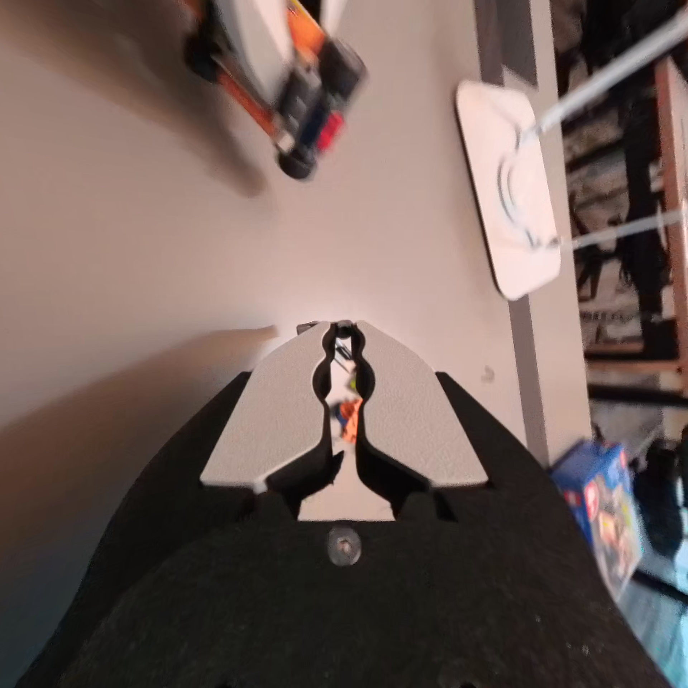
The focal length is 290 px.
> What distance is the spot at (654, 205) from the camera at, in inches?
About 46.9in from the camera.
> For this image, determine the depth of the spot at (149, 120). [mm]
I'd estimate 147mm.
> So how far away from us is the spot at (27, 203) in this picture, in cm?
Approximately 12.3cm.
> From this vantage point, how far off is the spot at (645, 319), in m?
Roughly 1.159m.
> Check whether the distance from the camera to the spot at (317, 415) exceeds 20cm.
No
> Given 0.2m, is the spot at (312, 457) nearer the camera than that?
Yes
